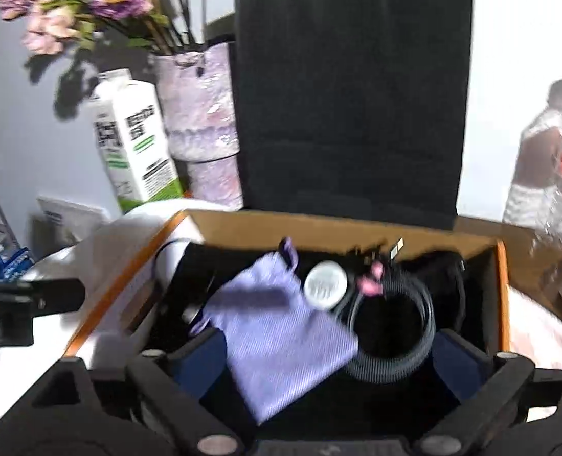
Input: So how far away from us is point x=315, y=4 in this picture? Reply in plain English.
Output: Roughly 331 mm.
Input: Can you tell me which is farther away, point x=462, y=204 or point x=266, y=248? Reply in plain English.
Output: Point x=462, y=204 sits farther back.
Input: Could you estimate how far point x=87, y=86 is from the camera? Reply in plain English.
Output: The camera is 700 mm from point x=87, y=86.
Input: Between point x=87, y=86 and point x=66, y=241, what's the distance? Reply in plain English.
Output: The distance is about 670 mm.
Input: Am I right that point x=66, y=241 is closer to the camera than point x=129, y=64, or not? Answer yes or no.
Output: no
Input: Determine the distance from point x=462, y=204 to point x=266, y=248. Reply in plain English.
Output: Around 283 mm.
